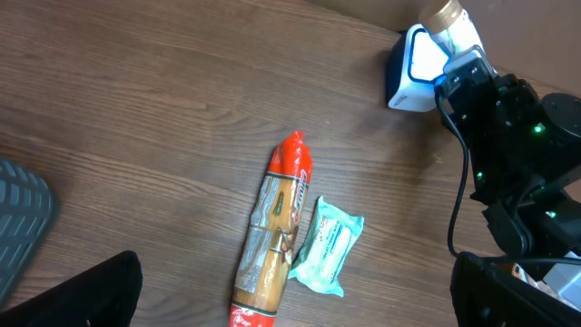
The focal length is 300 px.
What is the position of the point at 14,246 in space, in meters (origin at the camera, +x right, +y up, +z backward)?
(-0.307, -0.091, -0.322)

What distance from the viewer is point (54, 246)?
38.9cm

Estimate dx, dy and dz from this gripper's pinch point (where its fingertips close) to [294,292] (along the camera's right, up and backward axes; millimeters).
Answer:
(5, -154, -338)

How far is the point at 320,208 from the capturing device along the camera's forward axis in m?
0.45

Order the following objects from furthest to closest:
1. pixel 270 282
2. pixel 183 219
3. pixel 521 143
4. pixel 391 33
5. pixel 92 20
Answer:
pixel 391 33
pixel 92 20
pixel 183 219
pixel 270 282
pixel 521 143

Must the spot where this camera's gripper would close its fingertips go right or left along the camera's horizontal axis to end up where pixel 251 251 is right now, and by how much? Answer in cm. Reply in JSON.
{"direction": "left", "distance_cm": 5.4}

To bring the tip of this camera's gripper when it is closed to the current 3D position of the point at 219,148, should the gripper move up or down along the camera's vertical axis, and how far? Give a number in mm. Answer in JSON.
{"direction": "up", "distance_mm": 58}

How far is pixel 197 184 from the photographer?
440mm

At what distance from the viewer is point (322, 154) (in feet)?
1.60

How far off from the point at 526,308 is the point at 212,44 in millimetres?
524

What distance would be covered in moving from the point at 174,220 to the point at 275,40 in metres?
0.34

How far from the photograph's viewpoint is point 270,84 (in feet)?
1.64

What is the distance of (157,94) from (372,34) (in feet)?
1.32

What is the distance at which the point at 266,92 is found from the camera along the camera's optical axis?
49.4 centimetres

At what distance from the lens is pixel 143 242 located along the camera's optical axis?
16.14 inches

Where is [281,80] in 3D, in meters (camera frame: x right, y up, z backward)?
(-0.018, 0.144, -0.504)

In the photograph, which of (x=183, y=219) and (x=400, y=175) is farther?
(x=400, y=175)

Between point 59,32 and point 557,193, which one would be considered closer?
point 557,193

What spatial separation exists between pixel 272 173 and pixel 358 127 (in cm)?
18.0

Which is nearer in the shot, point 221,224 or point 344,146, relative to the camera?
point 221,224

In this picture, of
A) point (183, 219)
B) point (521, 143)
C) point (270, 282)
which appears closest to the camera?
point (521, 143)

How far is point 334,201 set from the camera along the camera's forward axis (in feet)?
1.56

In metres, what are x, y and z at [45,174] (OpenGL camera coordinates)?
(-0.343, -0.014, -0.406)

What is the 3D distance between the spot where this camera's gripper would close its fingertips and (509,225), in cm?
30.1

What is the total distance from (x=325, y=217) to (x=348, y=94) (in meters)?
0.22

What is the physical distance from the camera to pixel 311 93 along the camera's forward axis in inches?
20.05

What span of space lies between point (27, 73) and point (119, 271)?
0.51 metres
